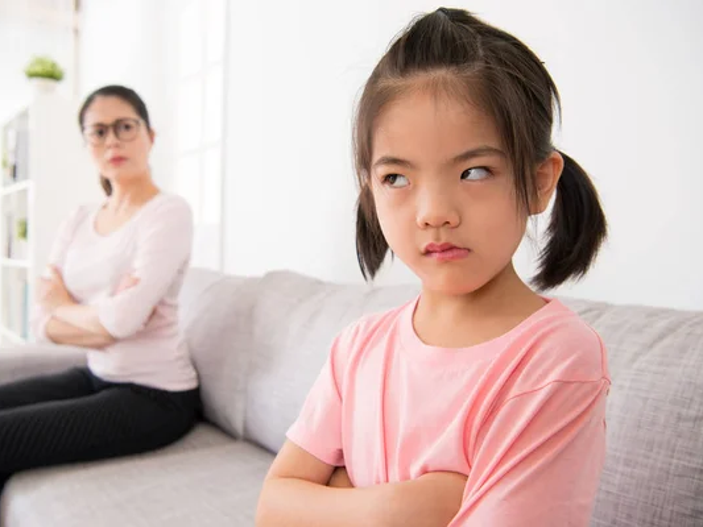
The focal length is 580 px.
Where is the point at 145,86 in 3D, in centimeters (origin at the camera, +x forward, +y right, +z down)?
(316, -113, -97)

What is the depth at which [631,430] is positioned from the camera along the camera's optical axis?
0.74 metres

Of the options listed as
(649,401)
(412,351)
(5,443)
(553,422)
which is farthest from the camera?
(5,443)

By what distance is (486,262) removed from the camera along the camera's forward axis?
53cm

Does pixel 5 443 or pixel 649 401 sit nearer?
pixel 649 401

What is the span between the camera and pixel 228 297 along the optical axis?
1.75m

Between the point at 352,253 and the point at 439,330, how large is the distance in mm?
1127

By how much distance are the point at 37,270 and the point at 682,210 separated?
2.98 meters

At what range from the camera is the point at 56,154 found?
3.01 m

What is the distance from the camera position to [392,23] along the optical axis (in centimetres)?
159

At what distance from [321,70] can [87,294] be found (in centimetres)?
100

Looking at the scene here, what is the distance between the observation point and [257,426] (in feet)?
4.86

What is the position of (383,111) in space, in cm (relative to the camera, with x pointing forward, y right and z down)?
(56, 3, -15)

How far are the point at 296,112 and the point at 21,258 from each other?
2167 millimetres

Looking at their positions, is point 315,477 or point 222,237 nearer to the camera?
point 315,477

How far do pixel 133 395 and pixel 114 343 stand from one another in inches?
6.6

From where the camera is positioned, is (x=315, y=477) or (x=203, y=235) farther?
(x=203, y=235)

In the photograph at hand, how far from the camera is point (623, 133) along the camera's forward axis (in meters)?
1.09

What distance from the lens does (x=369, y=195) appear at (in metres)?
0.68

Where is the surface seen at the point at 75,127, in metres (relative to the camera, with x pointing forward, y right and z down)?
(3.05, -1.46, -0.73)

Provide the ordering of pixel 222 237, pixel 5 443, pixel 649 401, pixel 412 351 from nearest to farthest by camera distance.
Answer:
pixel 412 351 < pixel 649 401 < pixel 5 443 < pixel 222 237

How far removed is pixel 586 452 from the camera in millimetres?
493

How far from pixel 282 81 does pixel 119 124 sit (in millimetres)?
656
